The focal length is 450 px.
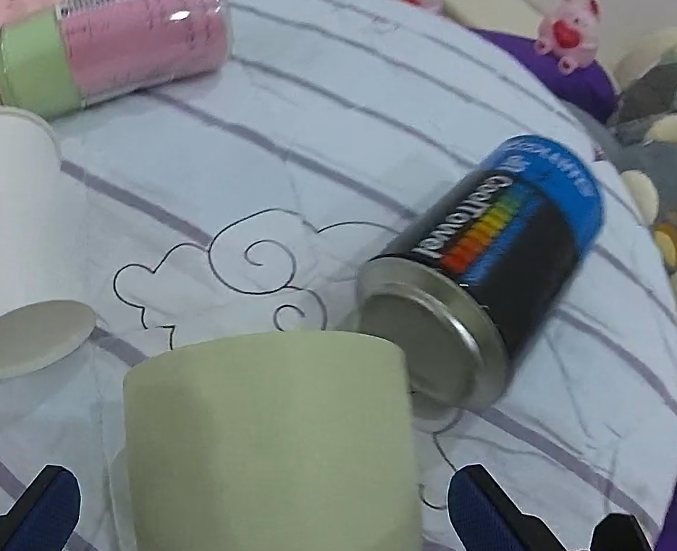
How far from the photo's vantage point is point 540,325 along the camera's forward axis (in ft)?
0.452

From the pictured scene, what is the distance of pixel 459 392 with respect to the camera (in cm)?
14.2

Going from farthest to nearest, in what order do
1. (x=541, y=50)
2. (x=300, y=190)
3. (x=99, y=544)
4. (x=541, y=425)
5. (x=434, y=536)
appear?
1. (x=541, y=50)
2. (x=300, y=190)
3. (x=541, y=425)
4. (x=434, y=536)
5. (x=99, y=544)

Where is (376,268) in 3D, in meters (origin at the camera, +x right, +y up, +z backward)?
(0.012, 0.002, -0.141)

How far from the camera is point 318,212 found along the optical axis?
20.1 centimetres

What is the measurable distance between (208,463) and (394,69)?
10.76 inches

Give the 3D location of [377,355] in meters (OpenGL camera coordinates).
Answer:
(0.009, -0.018, -0.100)

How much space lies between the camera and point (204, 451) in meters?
0.080

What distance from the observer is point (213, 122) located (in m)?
0.222

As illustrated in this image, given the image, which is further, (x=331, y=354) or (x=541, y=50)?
(x=541, y=50)

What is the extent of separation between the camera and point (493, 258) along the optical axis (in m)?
0.129

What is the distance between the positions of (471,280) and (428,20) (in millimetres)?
309

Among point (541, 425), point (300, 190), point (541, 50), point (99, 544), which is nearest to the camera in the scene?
point (99, 544)

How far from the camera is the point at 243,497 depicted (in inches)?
3.04

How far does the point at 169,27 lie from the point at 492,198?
177 millimetres

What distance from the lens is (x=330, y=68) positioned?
265mm

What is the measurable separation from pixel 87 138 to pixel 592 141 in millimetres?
343

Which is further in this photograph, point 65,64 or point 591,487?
point 65,64

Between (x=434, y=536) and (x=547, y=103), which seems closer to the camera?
(x=434, y=536)

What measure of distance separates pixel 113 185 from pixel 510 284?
17.4 cm

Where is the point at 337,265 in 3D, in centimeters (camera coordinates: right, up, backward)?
(0.0, 0.4, -18.8)

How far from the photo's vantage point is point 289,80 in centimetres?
25.2

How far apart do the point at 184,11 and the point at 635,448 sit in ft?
1.019
